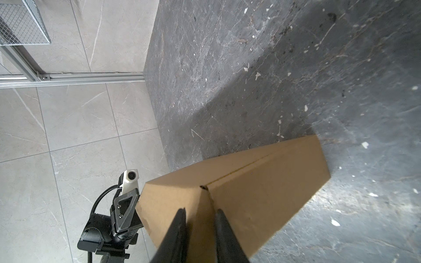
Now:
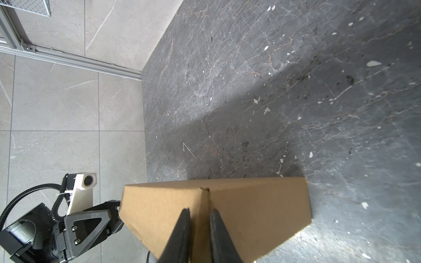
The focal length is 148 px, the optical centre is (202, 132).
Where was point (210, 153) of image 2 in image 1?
[216, 132]
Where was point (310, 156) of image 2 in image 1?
[305, 109]
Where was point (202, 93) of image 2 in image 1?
[198, 76]
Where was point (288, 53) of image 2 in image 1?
[267, 9]
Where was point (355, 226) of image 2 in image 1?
[358, 168]
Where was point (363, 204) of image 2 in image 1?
[363, 144]
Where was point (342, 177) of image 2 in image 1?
[339, 123]
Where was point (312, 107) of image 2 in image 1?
[299, 59]
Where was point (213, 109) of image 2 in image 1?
[210, 88]
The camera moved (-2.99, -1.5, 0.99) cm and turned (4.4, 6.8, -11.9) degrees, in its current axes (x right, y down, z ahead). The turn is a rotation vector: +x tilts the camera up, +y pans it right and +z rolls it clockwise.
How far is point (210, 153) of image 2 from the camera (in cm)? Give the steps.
In image 1: (216, 132)
Lens distortion: small
With the camera's turn undone = (216, 132) rotated by (-4.4, -6.8, 11.9) degrees = (197, 144)
Parallax in x = 197 - 210 = -13 px
Pixels from centre = 197 - 202 = -5 px
Depth = (focal length · move right - pixels from centre · move ahead) / parallax = (148 · (-2.99) - (-5) · 0.99) / (-13) = (-442.52 - (-4.95)) / (-13) = -437.57 / (-13) = 33.7 cm
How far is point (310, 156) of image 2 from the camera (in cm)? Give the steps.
In image 1: (305, 109)
Lens distortion: small
With the camera's turn undone = (305, 109) rotated by (-4.4, -6.8, 11.9) degrees = (282, 140)
Parallax in x = 282 - 310 = -28 px
Pixels from centre = 282 - 202 = 80 px
Depth = (focal length · move right - pixels from centre · move ahead) / parallax = (148 · (-2.99) - 80 · 0.99) / (-28) = (-442.52 - 79.2) / (-28) = -521.72 / (-28) = 18.6 cm
